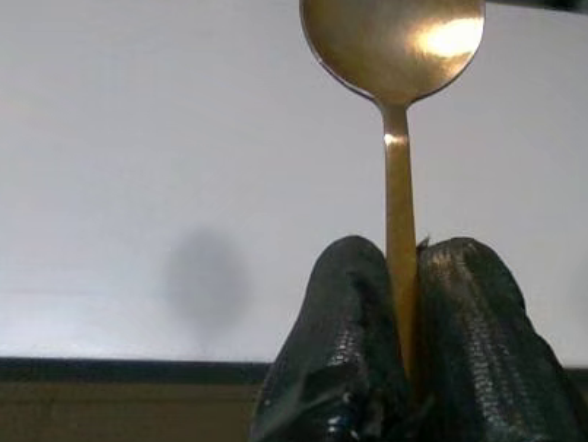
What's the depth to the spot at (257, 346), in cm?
Somewhere near 25.8 centimeters.

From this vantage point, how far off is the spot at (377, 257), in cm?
Estimated at 8.3 centimeters.

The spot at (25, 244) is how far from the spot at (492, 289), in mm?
I'd say 274 millimeters.

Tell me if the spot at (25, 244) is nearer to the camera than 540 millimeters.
yes

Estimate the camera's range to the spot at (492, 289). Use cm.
The camera is 7.8 centimeters from the spot at (492, 289).

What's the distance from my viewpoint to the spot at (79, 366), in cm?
Looks like 25.1 centimeters.

